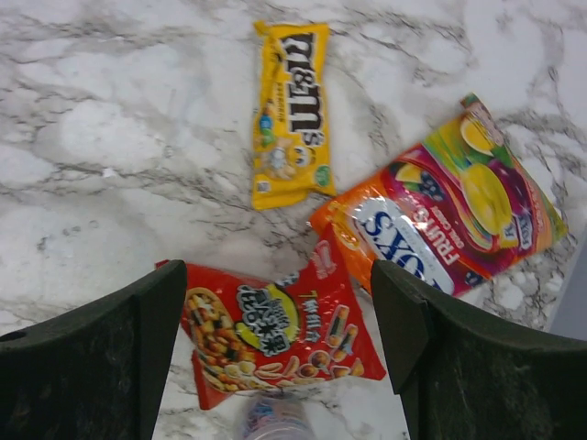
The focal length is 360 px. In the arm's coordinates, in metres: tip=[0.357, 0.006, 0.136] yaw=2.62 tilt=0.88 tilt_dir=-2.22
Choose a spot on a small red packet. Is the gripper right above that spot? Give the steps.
Small red packet: pixel (288, 332)
Spot straight below the gripper: (259, 244)
Error right in the image ≈ 0.014 m
Error up in the image ≈ -0.050 m
Image right, in the arm's axes = (cos(yaw), sin(yaw)) = (cos(2.62), sin(2.62)) = (-0.867, 0.498)
Image up, in the arm's axes = (-sin(yaw), cos(yaw)) = (-0.498, -0.867)
Move = error right × image right + error up × image up = 0.014 × (-0.867, 0.498) + (-0.050) × (-0.498, -0.867) = (0.013, 0.050) m
Goal = tip + move = (0.357, 0.006) + (0.013, 0.050) = (0.370, 0.056) m
Length of the move = √(0.013² + 0.050²) = 0.052 m
Lined up (within 0.02 m)? 0.052 ≥ 0.02, so no
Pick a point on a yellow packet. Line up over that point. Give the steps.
Yellow packet: pixel (290, 127)
Spot straight below the gripper: (259, 244)
Error right in the image ≈ 0.020 m
Error up in the image ≈ 0.080 m
Image right, in the arm's axes = (cos(yaw), sin(yaw)) = (cos(2.62), sin(2.62)) = (-0.867, 0.498)
Image up, in the arm's axes = (-sin(yaw), cos(yaw)) = (-0.498, -0.867)
Move = error right × image right + error up × image up = 0.020 × (-0.867, 0.498) + 0.080 × (-0.498, -0.867) = (-0.057, -0.059) m
Goal = tip + move = (0.357, 0.006) + (-0.057, -0.059) = (0.300, -0.053) m
Length of the move = √((-0.057)² + (-0.059)²) = 0.082 m
Already lined up (within 0.02 m)? 0.082 ≥ 0.02, so no
